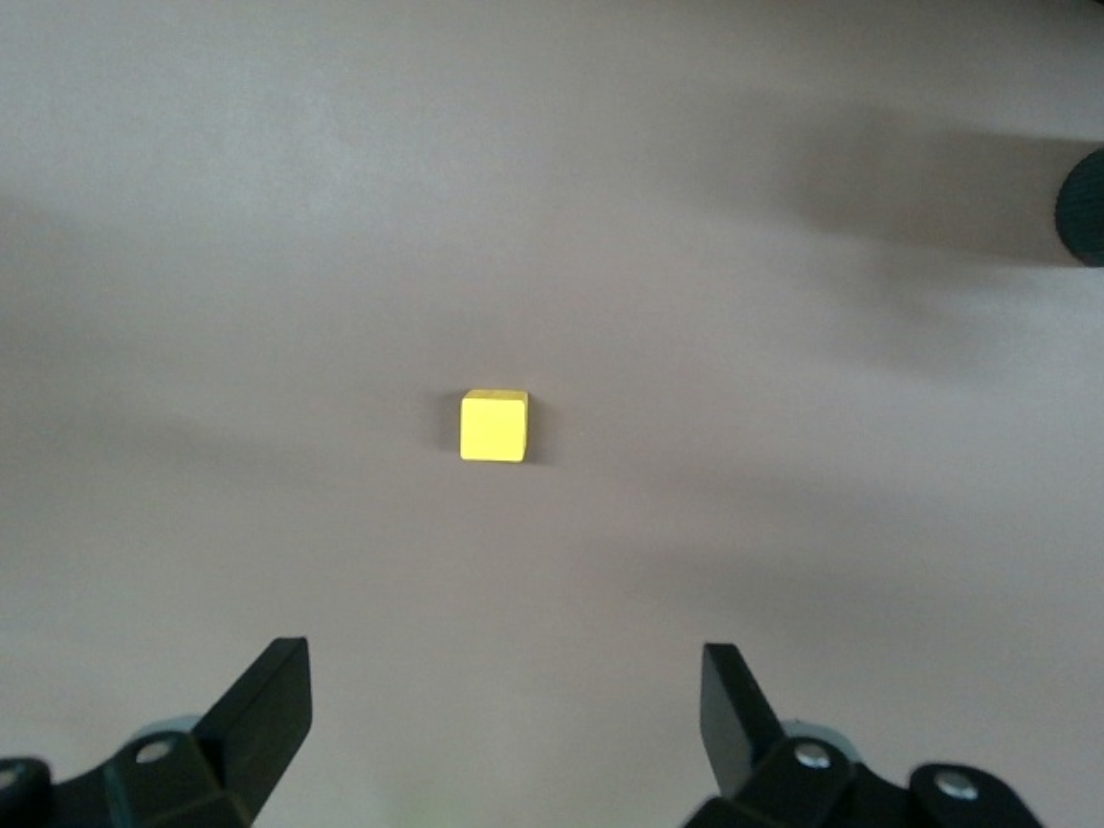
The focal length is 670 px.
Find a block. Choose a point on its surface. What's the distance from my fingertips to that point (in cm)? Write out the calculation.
Where the fingertips would meet: at (512, 659), depth ≈ 16.4 cm
Block: at (495, 426), depth ≈ 52.3 cm
Forward = object depth − fingertip depth = 52.3 − 16.4 = 35.9 cm
Right of the fingertips ≈ -3.6 cm
Down from the fingertips ≈ -5.2 cm
Total distance = √(forward² + right² + down²) = √(35.9² + (-3.6)² + (-5.2)²) = 36.5 cm
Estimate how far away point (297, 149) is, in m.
0.533
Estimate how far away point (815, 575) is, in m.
0.593
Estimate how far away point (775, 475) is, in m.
0.576
